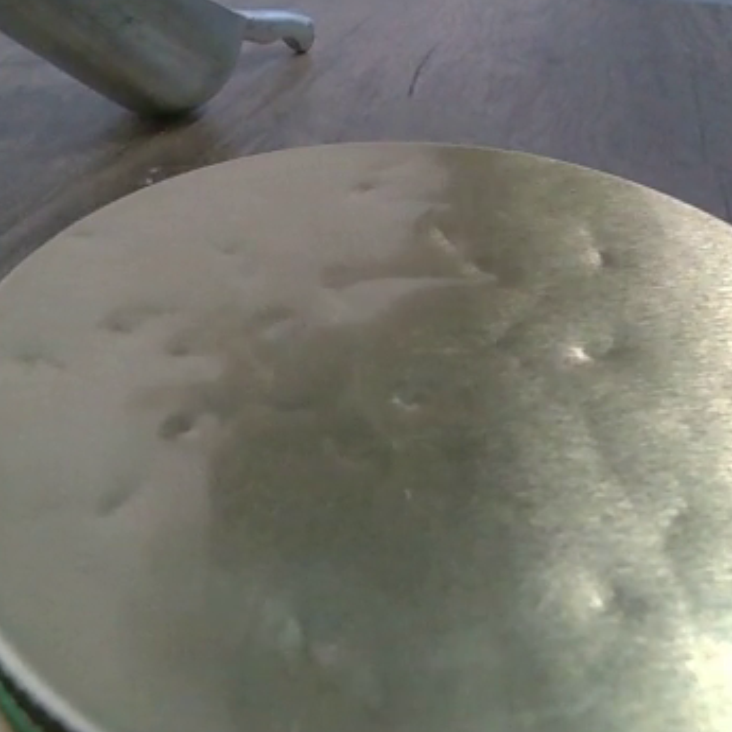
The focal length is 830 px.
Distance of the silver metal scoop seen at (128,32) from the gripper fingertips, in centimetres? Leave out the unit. 21.9
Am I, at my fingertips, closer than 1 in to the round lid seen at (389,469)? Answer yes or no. no
